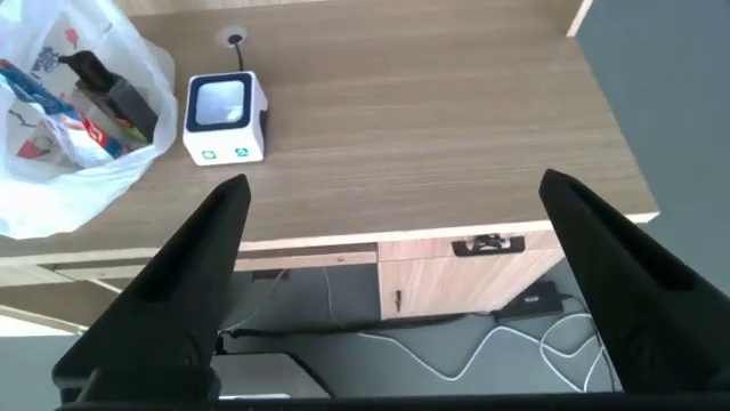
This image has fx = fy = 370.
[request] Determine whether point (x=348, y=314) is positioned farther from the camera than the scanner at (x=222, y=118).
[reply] yep
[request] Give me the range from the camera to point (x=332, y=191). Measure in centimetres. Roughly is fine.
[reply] 50 centimetres
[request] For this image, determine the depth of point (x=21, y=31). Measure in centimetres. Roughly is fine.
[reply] 46 centimetres
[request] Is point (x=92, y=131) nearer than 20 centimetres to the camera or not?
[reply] nope
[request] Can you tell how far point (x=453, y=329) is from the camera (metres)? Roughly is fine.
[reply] 1.10 metres
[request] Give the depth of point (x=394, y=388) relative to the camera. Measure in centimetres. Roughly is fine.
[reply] 103 centimetres
